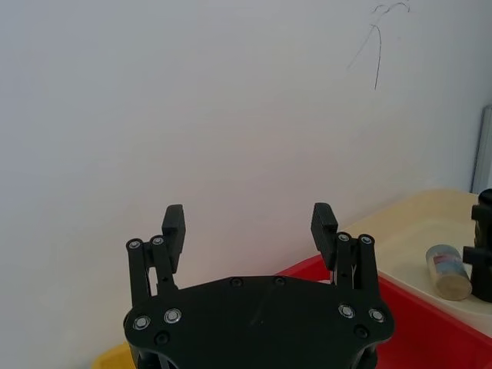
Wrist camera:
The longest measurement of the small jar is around four inches.
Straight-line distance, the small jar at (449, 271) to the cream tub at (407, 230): eight inches.
